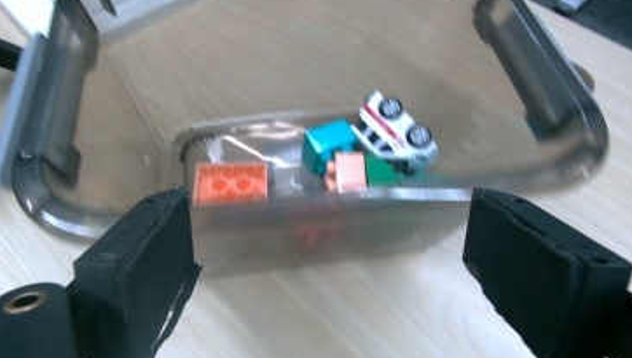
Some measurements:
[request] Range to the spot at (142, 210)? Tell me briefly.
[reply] Roughly 8.2 centimeters from the viewpoint.
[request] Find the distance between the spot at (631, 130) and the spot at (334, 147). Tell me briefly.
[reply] About 27.6 centimeters apart.
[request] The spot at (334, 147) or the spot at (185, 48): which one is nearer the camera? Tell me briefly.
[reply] The spot at (334, 147), it seems.
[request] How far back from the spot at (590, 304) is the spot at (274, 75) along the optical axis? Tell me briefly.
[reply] It's 27.1 centimeters farther away.
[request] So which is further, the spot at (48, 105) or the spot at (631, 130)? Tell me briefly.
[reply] The spot at (631, 130) is deeper.
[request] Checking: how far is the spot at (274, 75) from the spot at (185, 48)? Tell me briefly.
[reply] Just about 8.8 centimeters.
